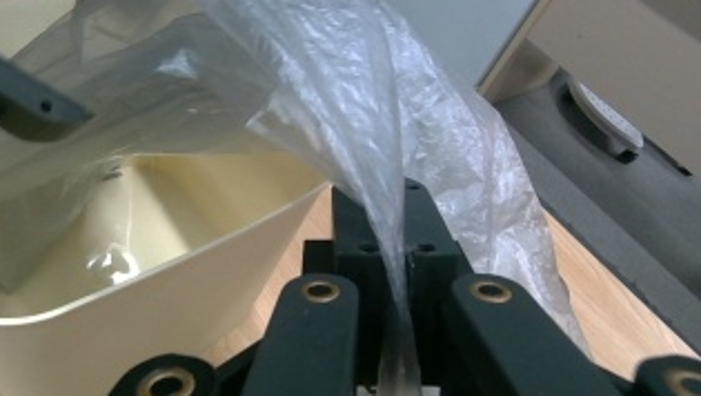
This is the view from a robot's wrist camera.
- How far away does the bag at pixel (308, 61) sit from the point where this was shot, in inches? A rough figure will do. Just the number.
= 4
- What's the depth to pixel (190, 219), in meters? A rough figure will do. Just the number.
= 0.34
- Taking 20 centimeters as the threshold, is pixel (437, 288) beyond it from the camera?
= No
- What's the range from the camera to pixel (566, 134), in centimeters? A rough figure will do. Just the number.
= 184
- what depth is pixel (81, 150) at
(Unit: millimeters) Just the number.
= 183
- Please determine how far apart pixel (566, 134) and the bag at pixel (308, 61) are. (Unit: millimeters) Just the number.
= 1939
